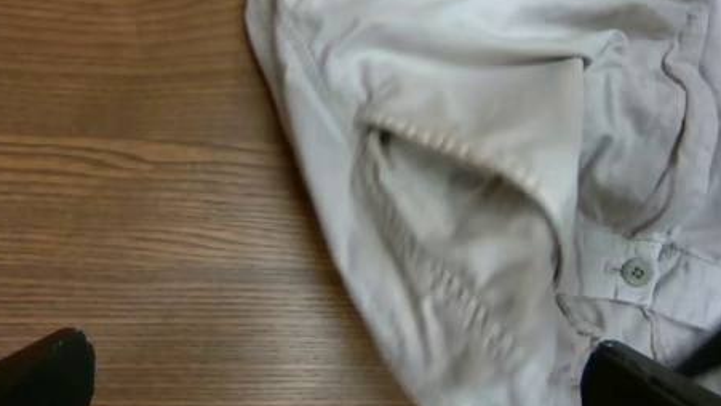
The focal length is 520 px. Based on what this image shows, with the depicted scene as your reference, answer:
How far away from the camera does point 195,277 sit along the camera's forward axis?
10.76 inches

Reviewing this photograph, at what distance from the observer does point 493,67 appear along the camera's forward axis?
1.001ft

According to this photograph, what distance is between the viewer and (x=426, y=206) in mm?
285

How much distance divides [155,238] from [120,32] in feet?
0.421

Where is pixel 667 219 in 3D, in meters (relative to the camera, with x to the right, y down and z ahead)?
(0.186, 0.010, 0.320)

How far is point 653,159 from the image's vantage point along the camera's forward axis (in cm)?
32.2

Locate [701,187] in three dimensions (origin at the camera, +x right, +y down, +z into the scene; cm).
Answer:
(20.7, -1.0, 32.2)

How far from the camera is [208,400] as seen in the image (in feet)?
0.851

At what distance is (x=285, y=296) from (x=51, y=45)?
198mm

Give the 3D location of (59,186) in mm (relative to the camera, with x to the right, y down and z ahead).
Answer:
(-161, -9, 270)

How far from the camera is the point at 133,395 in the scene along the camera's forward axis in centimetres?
25.3

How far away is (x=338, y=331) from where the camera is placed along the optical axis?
0.281 metres

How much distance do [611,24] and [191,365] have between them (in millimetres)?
322

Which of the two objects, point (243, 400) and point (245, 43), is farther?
point (245, 43)

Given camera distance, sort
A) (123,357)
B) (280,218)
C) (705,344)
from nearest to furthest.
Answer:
1. (705,344)
2. (123,357)
3. (280,218)

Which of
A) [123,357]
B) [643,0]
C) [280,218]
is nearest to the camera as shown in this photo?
[123,357]

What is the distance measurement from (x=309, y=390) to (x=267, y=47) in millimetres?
194

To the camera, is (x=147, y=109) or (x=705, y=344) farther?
(x=147, y=109)

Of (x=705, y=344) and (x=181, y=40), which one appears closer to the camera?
(x=705, y=344)

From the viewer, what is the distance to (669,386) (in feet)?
0.253

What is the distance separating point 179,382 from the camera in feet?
0.849

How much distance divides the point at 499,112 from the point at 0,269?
0.274 m

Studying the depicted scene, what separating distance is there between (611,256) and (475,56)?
0.145 m
